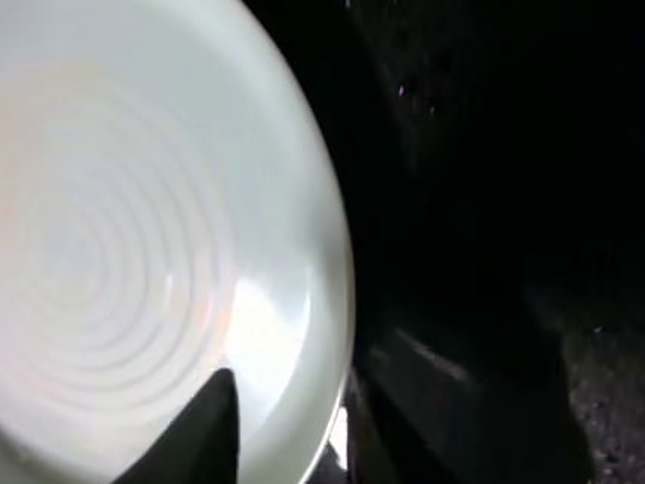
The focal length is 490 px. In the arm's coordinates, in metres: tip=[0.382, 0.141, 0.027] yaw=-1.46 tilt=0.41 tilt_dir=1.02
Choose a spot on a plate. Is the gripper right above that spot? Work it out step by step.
Plate: at (81, 242)
Going straight down, the gripper lands at: (324, 351)
Gap right in the picture ≈ -0.077 m
Gap up in the picture ≈ 0.022 m
Picture right, in the arm's axes = (cos(yaw), sin(yaw)) = (cos(-1.46), sin(-1.46)) = (0.111, -0.994)
Picture up, in the arm's axes = (-sin(yaw), cos(yaw)) = (0.994, 0.111)
Move = gap right × picture right + gap up × picture up = -0.077 × (0.111, -0.994) + 0.022 × (0.994, 0.111) = (0.013, 0.079) m
New position = tip + move = (0.382, 0.141) + (0.013, 0.079) = (0.395, 0.220) m
Length of the move = √(0.013² + 0.079²) = 0.080 m
Lined up (within 0.02 m)? 0.080 ≥ 0.02, so no
